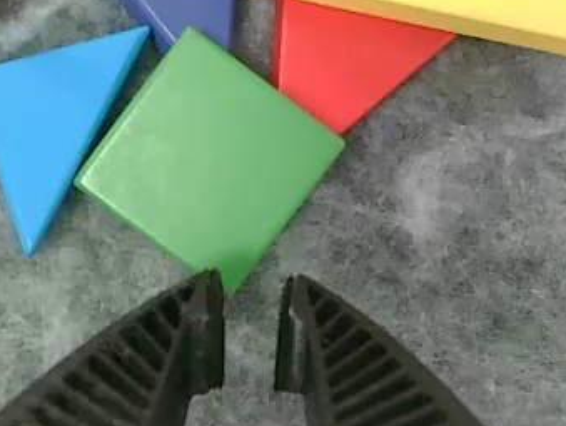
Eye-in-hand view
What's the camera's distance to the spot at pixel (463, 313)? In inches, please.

~6.2 inches.

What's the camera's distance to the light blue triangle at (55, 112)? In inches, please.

~5.1 inches.

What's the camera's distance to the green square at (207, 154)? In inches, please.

~5.2 inches.

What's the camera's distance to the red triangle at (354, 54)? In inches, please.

~5.9 inches.

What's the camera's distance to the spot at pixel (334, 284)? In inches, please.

~6.0 inches.

